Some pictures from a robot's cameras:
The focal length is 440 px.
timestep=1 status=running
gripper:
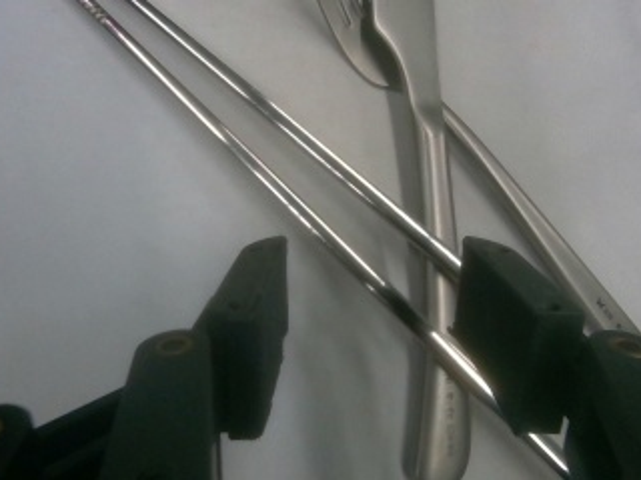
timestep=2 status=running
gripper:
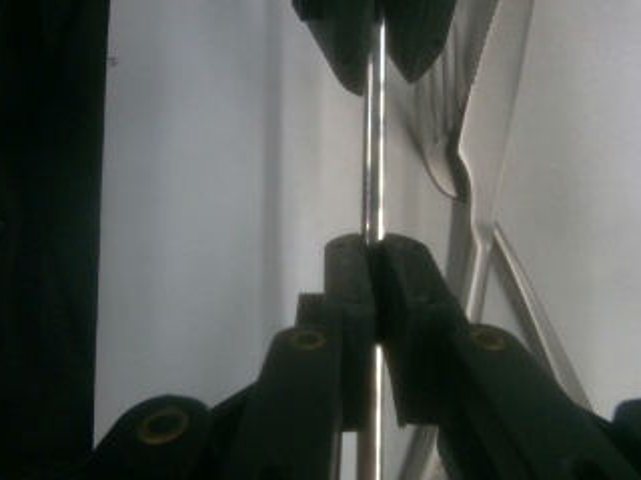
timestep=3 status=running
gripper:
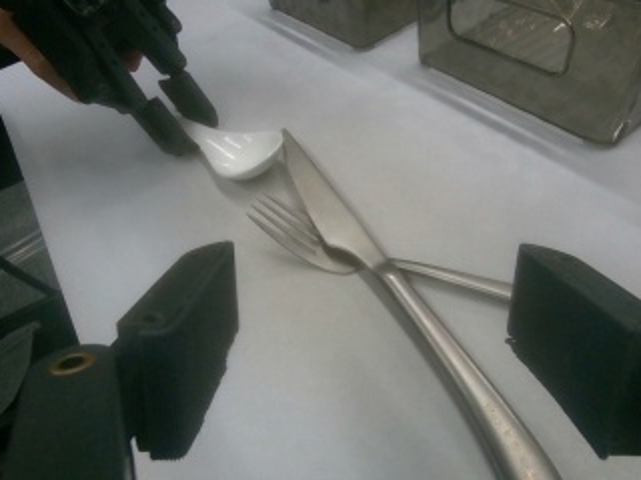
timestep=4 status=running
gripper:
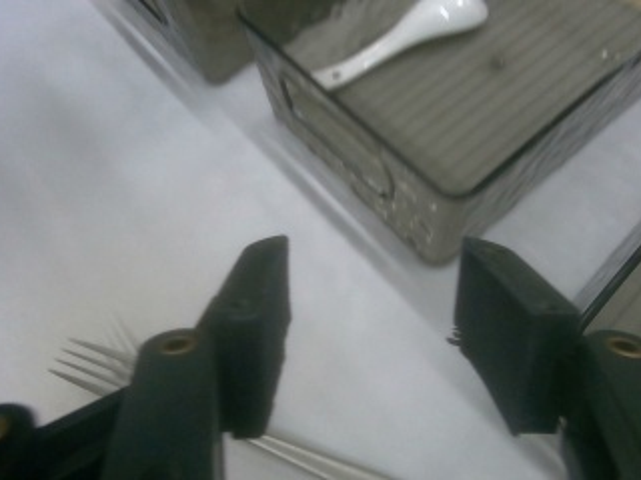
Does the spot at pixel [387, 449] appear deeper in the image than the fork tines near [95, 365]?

No.

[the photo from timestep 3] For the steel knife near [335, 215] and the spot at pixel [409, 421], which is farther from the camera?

The steel knife near [335, 215].

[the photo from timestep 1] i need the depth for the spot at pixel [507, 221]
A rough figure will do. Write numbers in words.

Six inches.

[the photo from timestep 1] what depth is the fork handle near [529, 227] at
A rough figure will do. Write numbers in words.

Six inches.

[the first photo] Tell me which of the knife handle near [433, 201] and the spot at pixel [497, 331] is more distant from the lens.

The knife handle near [433, 201].

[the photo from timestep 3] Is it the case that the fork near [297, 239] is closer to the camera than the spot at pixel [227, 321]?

No.

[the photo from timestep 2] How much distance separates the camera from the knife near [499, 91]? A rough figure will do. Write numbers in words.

Seven inches.

